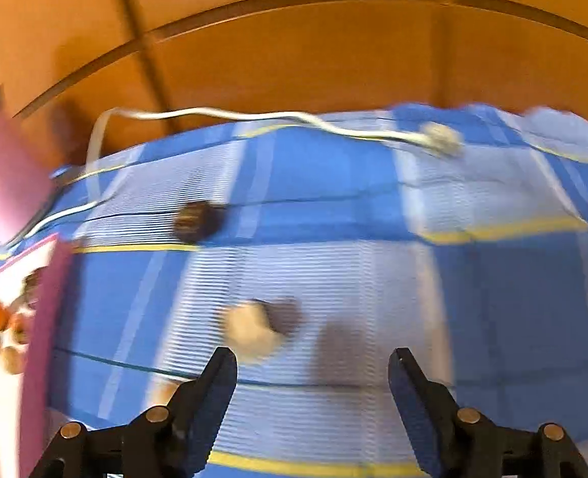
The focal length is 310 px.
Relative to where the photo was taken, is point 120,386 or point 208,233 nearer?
point 120,386

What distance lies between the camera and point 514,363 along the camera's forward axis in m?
0.138

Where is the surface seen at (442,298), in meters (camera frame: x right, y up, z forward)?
(0.094, -0.036, 0.179)

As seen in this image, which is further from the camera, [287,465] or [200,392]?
[287,465]

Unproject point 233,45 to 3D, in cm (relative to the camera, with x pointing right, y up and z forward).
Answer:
(-7.9, 24.8, 34.0)

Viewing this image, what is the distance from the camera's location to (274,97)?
1.274 ft

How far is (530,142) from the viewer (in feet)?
0.917

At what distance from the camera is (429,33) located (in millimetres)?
295

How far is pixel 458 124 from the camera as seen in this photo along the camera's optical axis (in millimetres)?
324

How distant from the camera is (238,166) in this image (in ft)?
1.045

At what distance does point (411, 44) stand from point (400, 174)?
209 mm

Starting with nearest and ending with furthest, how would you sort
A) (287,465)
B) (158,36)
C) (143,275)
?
(287,465) → (143,275) → (158,36)

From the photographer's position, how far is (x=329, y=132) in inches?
13.09

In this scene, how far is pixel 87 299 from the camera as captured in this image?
0.233 meters

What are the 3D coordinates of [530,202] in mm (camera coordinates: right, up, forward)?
(195, 36, 205)

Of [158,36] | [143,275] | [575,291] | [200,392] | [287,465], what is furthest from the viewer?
[158,36]

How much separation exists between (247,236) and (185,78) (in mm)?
280

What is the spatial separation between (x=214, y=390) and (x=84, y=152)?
0.554 metres

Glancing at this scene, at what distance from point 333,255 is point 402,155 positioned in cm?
10.9

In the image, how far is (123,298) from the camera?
22.8 cm

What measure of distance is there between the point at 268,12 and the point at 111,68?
243 mm

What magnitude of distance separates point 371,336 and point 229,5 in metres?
0.389

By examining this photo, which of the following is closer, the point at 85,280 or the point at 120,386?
the point at 120,386
